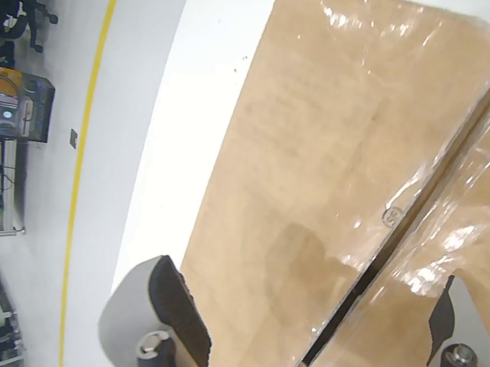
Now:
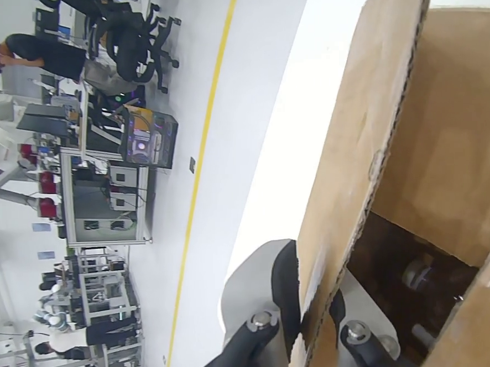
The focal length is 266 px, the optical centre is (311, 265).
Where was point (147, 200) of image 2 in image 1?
[17, 181]
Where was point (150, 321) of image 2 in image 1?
[31, 329]
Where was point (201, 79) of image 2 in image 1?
[85, 39]
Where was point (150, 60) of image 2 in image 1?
[21, 13]
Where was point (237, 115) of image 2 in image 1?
[129, 84]
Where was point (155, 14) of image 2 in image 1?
out of view
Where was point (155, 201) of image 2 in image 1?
[26, 182]
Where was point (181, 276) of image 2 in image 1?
[66, 272]
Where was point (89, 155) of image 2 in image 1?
out of view
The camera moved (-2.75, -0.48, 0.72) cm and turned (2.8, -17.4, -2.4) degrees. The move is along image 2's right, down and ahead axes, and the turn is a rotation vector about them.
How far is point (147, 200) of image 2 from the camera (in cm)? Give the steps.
In image 1: (17, 181)
Lens distortion: too large to triangulate
Depth ≈ 338.2 cm
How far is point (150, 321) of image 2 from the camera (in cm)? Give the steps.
In image 1: (31, 329)
Lens distortion: too large to triangulate
Depth ≈ 389.3 cm
